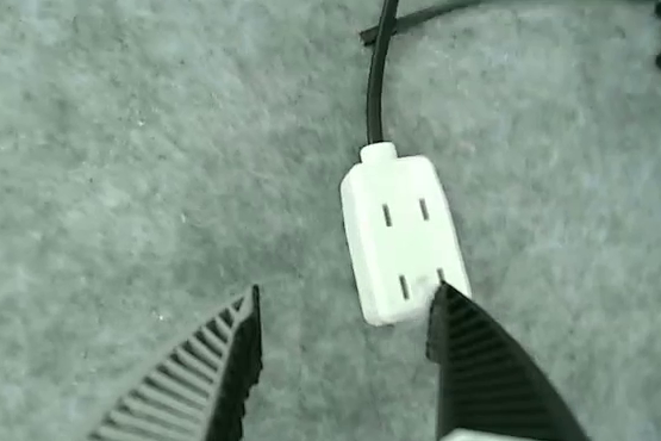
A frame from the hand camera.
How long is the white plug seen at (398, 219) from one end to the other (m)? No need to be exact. 0.06 m.
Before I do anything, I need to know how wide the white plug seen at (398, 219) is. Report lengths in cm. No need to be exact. 3 cm.
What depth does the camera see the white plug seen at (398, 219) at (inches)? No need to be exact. 6 in.
